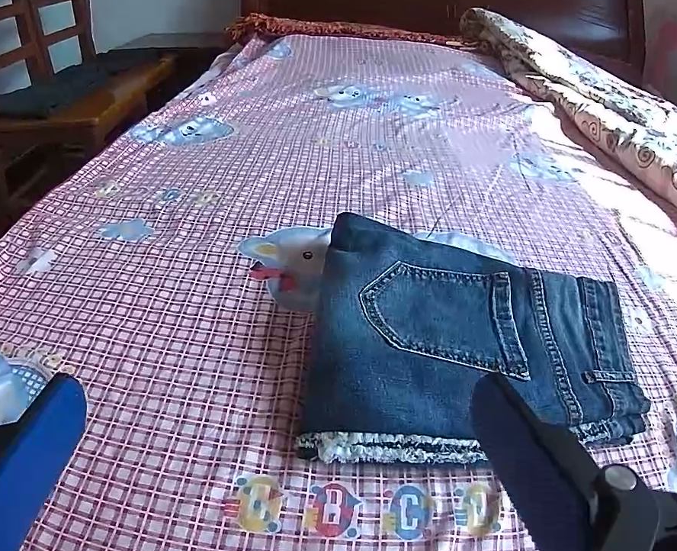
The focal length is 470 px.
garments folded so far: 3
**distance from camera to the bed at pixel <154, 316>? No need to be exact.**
About 39 cm from the camera.

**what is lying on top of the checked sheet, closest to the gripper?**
a folded pair of blue jeans is lying on the sheet.

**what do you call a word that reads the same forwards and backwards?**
a palindrome

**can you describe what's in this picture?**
a gripper is reaching over a bed with a pink checked cartoon sheet, where some folded denim lies, with a rolled-up patterned blanket along the far right and a wooden chair on the left.

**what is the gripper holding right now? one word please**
nothing

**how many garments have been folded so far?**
3 garments have been folded so far.

